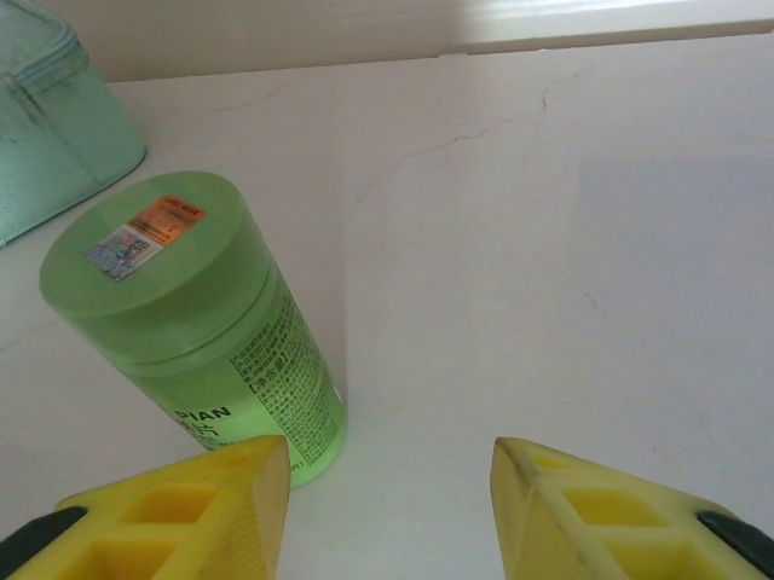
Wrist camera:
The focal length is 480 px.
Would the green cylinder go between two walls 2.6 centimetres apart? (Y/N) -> N
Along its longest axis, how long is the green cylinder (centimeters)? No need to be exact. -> 11 centimetres
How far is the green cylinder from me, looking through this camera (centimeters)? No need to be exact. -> 10 centimetres
